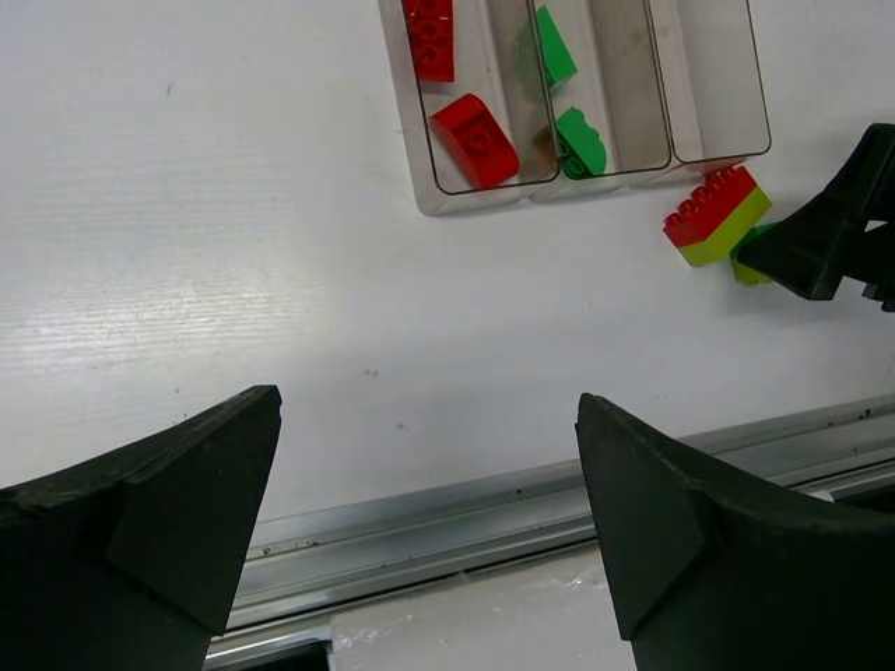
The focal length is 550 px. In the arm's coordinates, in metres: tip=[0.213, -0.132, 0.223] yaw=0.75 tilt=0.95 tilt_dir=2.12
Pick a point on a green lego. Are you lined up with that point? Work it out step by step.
Green lego: at (582, 150)
Where the gripper would land if lowered straight down: (351, 378)
Error right in the picture: about 0.143 m
Error up in the picture: about 0.149 m
Picture right, in the arm's axes = (cos(yaw), sin(yaw)) = (cos(0.75), sin(0.75)) = (0.732, 0.682)
Picture up, in the arm's axes = (-sin(yaw), cos(yaw)) = (-0.682, 0.732)
Move = error right * picture right + error up * picture up = 0.143 * (0.732, 0.682) + 0.149 * (-0.682, 0.732) = (0.003, 0.207) m
New position = tip + move = (0.213, -0.132) + (0.003, 0.207) = (0.216, 0.075) m
Length of the move = sqrt(0.003^2 + 0.207^2) = 0.207 m
Lined up (within 0.02 m)? 0.207 >= 0.02, so no
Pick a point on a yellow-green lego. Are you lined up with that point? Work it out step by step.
Yellow-green lego: at (706, 252)
Where the gripper would land if lowered straight down: (351, 378)
Error right in the picture: about 0.248 m
Error up in the picture: about 0.090 m
Picture right, in the arm's axes = (cos(yaw), sin(yaw)) = (cos(0.75), sin(0.75)) = (0.732, 0.682)
Picture up, in the arm's axes = (-sin(yaw), cos(yaw)) = (-0.682, 0.732)
Move = error right * picture right + error up * picture up = 0.248 * (0.732, 0.682) + 0.090 * (-0.682, 0.732) = (0.120, 0.235) m
New position = tip + move = (0.213, -0.132) + (0.120, 0.235) = (0.333, 0.103) m
Length of the move = sqrt(0.120^2 + 0.235^2) = 0.264 m
Lined up (within 0.02 m)? 0.264 >= 0.02, so no
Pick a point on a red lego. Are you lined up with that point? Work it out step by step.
Red lego: at (467, 129)
Where the gripper would land if lowered straight down: (351, 378)
Error right in the picture: about 0.069 m
Error up in the picture: about 0.160 m
Picture right, in the arm's axes = (cos(yaw), sin(yaw)) = (cos(0.75), sin(0.75)) = (0.732, 0.682)
Picture up, in the arm's axes = (-sin(yaw), cos(yaw)) = (-0.682, 0.732)
Move = error right * picture right + error up * picture up = 0.069 * (0.732, 0.682) + 0.160 * (-0.682, 0.732) = (-0.059, 0.164) m
New position = tip + move = (0.213, -0.132) + (-0.059, 0.164) = (0.154, 0.032) m
Length of the move = sqrt((-0.059)^2 + 0.164^2) = 0.174 m
Lined up (within 0.02 m)? 0.174 >= 0.02, so no
